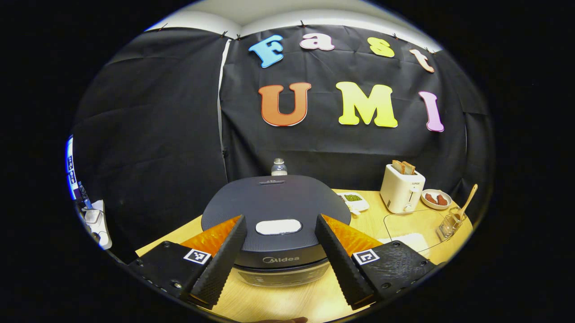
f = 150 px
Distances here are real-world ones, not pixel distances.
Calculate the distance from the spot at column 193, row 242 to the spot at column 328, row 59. About 39.2 in.
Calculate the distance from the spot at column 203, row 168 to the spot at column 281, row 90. About 28.5 in.
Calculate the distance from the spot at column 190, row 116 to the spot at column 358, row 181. About 42.2 in.
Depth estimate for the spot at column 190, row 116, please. Its depth is about 27.8 in.
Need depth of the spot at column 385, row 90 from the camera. It's 21.7 in away.
